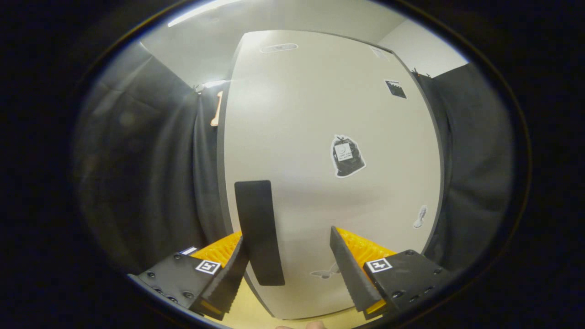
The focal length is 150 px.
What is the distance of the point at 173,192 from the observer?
46.8cm

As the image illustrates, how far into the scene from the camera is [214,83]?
641 mm

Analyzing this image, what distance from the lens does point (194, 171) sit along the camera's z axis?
540 mm

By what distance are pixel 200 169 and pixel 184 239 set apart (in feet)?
1.204

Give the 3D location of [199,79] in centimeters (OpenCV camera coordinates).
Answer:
(-65.8, -70.5, 66.2)

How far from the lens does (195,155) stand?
1.803 ft

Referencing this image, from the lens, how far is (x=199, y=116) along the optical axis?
23.17 inches

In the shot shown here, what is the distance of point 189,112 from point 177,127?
0.120 m

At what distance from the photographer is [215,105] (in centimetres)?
59.9

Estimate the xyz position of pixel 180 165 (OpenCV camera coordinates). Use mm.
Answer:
(-502, -26, 508)

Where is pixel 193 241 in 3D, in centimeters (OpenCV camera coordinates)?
(-44.7, 35.7, 46.4)

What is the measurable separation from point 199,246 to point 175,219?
173 millimetres

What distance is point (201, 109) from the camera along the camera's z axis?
599mm

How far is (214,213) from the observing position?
1.663 feet

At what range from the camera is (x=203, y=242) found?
1.597 feet
